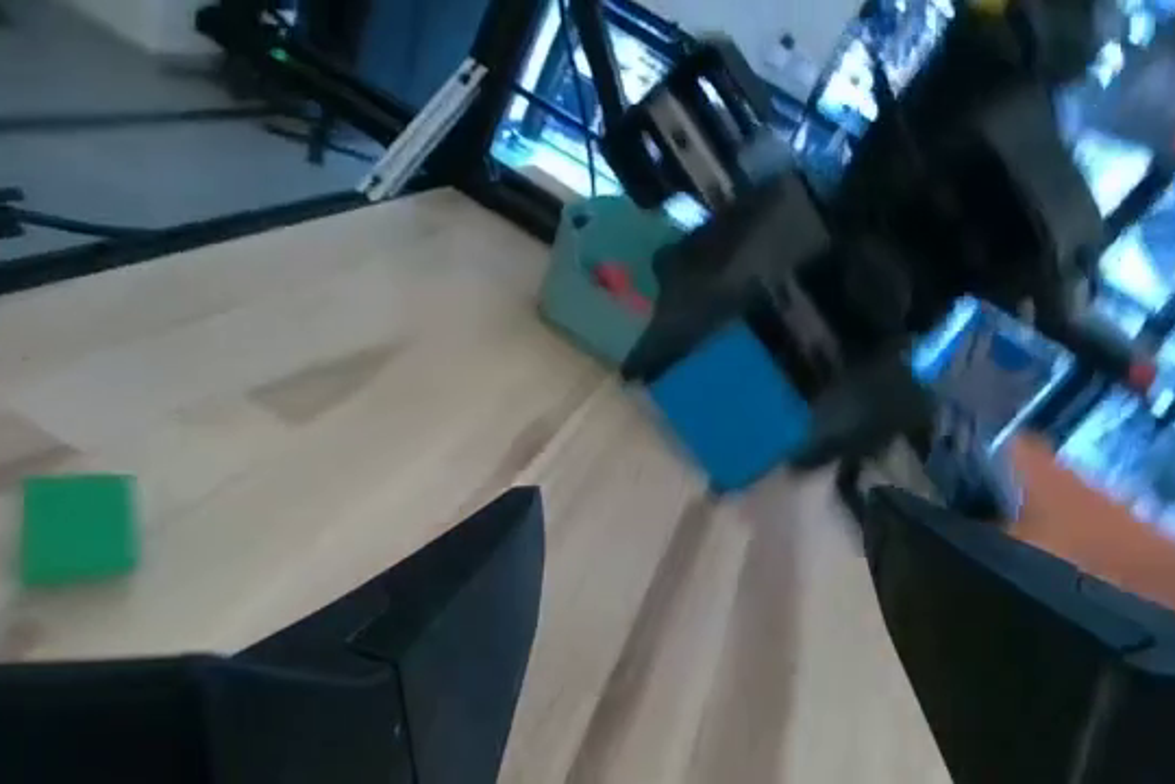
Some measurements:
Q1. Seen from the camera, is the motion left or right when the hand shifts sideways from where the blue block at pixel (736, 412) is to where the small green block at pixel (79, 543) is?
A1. left

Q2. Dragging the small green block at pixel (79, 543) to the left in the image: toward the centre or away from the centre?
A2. away from the centre

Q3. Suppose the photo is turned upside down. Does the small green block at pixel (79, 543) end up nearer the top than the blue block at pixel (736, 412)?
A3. yes

